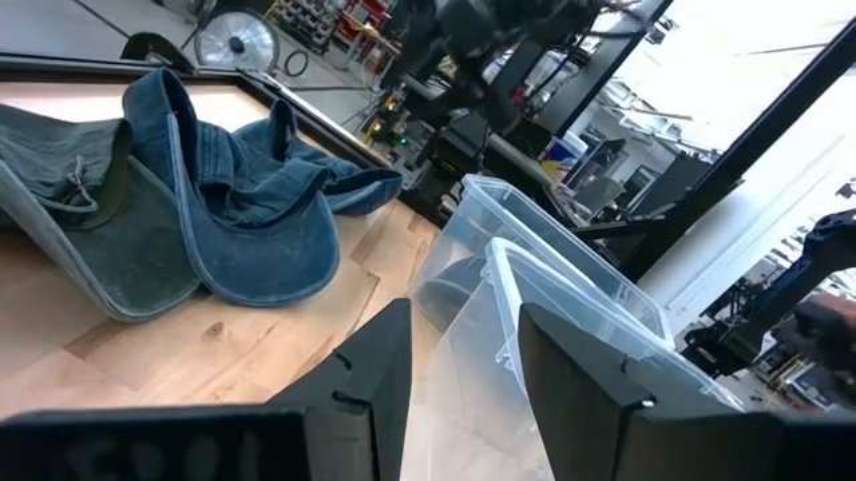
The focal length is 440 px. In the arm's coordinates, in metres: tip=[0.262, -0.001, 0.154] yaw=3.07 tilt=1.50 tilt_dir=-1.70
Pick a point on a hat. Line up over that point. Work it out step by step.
Hat: pixel (84, 199)
Spot straight below the gripper: below the picture
Offset right in the picture ≈ -0.129 m
Offset up in the picture ≈ 0.073 m
Picture right, in the arm's axes = (cos(yaw), sin(yaw)) = (cos(3.07), sin(3.07)) = (-0.997, 0.072)
Picture up, in the arm's axes = (-sin(yaw), cos(yaw)) = (-0.072, -0.997)
Move = offset right * picture right + offset up * picture up = -0.129 * (-0.997, 0.072) + 0.073 * (-0.072, -0.997) = (0.123, -0.082) m
Goal = tip + move = (0.262, -0.001) + (0.123, -0.082) = (0.385, -0.083) m
Length of the move = sqrt(0.123^2 + (-0.082)^2) = 0.148 m
Lined up to begin with (within 0.02 m)? 0.148 >= 0.02, so no
